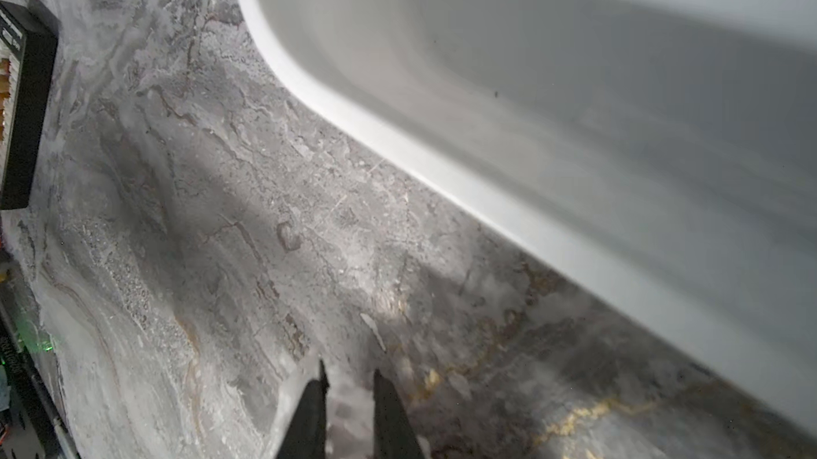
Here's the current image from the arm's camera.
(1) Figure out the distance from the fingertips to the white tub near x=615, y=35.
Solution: ~4.3 inches.
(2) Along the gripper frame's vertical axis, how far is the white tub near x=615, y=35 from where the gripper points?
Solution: 2.9 inches up.
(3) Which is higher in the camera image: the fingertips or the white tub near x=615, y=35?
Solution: The white tub near x=615, y=35.
